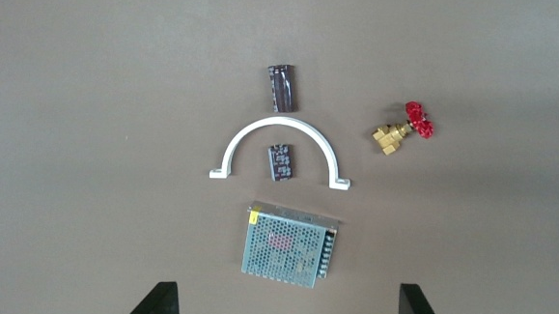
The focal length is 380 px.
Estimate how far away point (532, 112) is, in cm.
48.9
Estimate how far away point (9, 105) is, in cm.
56.4
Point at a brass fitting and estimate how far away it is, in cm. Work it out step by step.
Pixel: (389, 134)
Edge pixels: (378, 144), (409, 123)
Apparent size = √((409 − 378)² + (144 − 123)²) = 37 px
Real size ≈ 4.9 cm
Depth = focal length × real size / apparent size = 380 × 4.9 / 37 = 50.3 cm
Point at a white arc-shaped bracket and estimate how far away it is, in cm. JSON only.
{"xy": [335, 183], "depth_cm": 51.7}
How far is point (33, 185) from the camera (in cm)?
59.5
